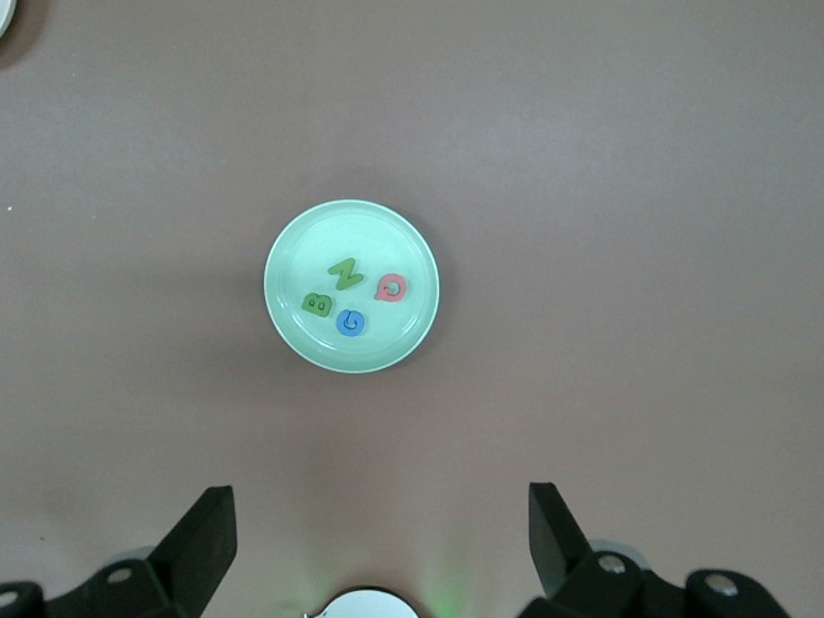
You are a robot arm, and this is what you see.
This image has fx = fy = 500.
Q1. Does reaching the pale mint plate @ (350, 276) mean moving the hand left or right?
A1. Hmm, left.

Q2. in my own camera frame should I move up or down so I'm pointing straight at the pale mint plate @ (350, 276)
A2. Up, toward the pale mint plate @ (350, 276).

Q3. How far forward until the jaws are level with the pale mint plate @ (350, 276)?
A3. Around 42.6 cm to go.

